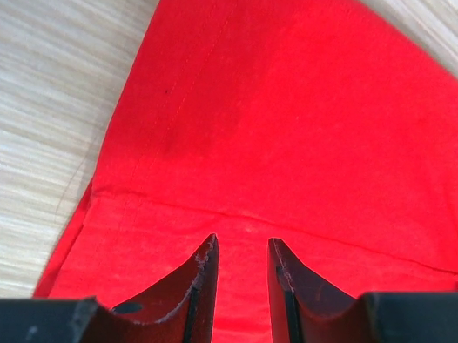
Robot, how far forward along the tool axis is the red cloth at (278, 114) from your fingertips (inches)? Around 2.1 inches.
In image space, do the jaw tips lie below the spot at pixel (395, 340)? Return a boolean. False.
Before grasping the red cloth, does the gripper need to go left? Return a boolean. False
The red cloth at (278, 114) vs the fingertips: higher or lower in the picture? Higher.
